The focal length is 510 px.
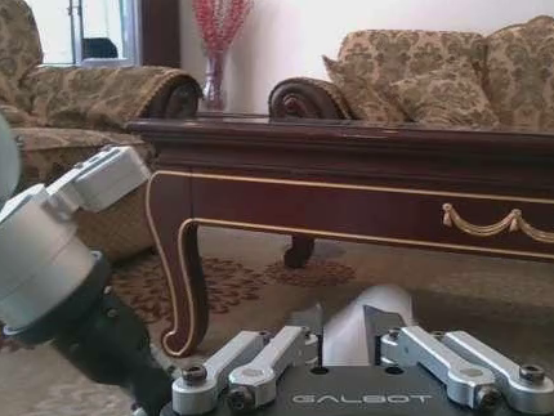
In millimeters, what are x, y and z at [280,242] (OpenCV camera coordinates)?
(16, 142, 2062)

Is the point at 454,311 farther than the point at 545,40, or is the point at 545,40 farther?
the point at 545,40

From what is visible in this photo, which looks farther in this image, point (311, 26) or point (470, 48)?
point (311, 26)

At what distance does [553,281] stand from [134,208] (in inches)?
55.28

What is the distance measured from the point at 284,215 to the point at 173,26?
8.652 feet

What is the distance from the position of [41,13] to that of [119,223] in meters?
2.242

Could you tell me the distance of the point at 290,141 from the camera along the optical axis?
2.969 feet

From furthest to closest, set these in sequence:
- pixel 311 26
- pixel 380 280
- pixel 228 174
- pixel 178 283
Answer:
pixel 311 26
pixel 380 280
pixel 178 283
pixel 228 174

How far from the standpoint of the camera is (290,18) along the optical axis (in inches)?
119.21

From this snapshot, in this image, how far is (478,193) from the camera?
0.819 metres

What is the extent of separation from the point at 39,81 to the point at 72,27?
4.698 feet

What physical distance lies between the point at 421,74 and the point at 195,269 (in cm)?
181.4

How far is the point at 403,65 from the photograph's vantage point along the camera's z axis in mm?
2498

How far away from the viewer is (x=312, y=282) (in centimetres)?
159.3

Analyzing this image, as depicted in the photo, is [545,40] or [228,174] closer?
[228,174]

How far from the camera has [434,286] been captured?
156.3 centimetres

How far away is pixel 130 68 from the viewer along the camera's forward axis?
184.4cm

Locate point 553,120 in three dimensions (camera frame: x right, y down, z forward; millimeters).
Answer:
(1268, -403, 2209)

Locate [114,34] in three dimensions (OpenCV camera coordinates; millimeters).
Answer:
(-976, -1049, 3121)

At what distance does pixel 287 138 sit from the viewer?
2.955 feet

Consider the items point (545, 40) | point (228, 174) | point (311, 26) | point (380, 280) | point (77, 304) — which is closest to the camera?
point (77, 304)

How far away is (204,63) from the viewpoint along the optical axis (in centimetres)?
330.5

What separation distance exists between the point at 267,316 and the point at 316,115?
102.4cm
